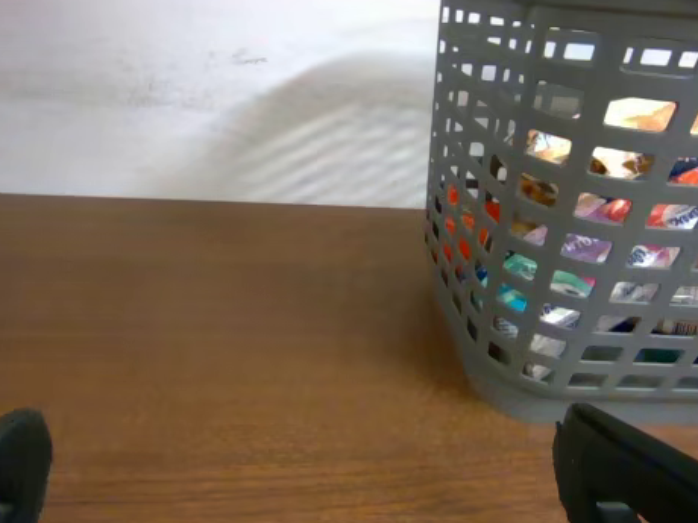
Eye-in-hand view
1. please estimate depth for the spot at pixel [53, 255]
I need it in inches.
18.2
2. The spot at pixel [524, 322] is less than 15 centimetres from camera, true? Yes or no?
no
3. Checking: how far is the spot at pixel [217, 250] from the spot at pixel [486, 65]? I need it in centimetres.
31.6
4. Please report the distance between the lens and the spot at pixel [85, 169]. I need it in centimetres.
57.6
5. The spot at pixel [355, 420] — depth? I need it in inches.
12.8
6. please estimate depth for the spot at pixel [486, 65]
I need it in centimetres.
29.8
